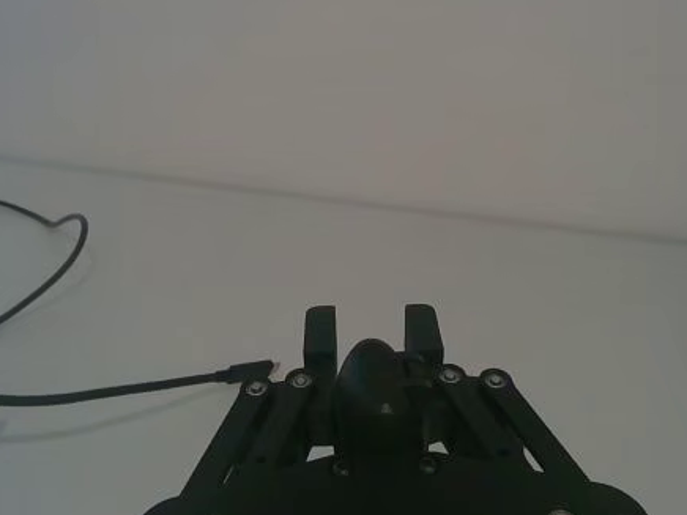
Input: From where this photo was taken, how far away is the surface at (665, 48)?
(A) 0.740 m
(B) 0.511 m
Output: B
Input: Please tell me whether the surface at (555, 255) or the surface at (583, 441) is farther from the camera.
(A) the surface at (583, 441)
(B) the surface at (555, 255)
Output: B
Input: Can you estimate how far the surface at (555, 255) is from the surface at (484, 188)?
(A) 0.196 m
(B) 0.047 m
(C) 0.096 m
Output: C
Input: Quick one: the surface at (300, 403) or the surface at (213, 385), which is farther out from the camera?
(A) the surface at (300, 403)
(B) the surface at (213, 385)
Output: B
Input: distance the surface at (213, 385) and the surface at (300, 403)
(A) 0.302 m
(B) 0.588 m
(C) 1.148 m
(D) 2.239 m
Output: A
